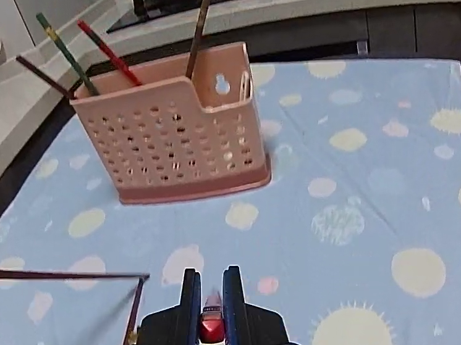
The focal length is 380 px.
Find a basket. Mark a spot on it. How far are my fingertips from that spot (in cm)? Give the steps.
Where the fingertips would meet: at (216, 292), depth ~ 12.9 cm
Basket: at (174, 138), depth ~ 38.8 cm
Forward = object depth - fingertip depth = 38.8 - 12.9 = 25.9 cm
Right of the fingertips ~ -4.1 cm
Down from the fingertips ~ -8.6 cm
Straight-line distance = sqrt(forward**2 + right**2 + down**2) = sqrt(25.9**2 + (-4.1)**2 + (-8.6)**2) = 27.6 cm
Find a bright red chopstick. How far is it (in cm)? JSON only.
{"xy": [116, 60], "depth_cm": 39.7}
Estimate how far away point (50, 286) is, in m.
0.388
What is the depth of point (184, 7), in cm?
93.1
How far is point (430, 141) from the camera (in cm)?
40.0
